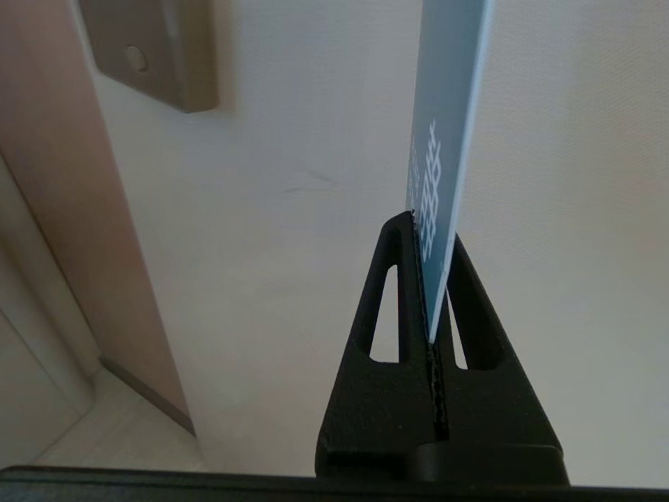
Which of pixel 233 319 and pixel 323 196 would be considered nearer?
pixel 323 196

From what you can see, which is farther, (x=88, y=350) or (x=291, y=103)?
(x=88, y=350)

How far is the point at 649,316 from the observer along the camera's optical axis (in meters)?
0.171

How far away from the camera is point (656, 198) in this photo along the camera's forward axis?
0.142 m

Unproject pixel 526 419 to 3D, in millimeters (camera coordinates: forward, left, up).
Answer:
(71, -32, -28)

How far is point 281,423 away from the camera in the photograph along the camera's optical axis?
47.6 centimetres

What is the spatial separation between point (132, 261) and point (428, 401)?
546 millimetres

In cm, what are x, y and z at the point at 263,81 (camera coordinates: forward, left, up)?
(20.1, 3.1, 7.5)

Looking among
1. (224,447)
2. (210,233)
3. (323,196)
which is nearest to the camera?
(323,196)

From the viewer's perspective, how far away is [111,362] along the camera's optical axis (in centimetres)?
94.3

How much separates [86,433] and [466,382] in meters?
1.040

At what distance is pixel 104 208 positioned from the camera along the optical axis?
19.99 inches

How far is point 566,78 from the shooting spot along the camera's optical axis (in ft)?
0.440

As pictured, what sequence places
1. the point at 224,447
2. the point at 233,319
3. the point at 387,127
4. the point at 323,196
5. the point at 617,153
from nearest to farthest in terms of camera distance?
1. the point at 617,153
2. the point at 387,127
3. the point at 323,196
4. the point at 233,319
5. the point at 224,447

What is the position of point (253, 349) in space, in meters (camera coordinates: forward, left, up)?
(0.386, 0.068, -0.083)

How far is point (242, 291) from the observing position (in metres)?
0.331

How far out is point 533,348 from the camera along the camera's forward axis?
21.6 cm

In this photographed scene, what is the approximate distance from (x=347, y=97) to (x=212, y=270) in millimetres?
195

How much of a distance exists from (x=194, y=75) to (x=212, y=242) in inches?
4.80

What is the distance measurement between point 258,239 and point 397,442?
0.220 m

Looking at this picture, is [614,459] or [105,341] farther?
[105,341]

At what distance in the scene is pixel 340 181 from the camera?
213 mm

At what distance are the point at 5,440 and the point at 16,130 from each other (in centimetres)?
55.8
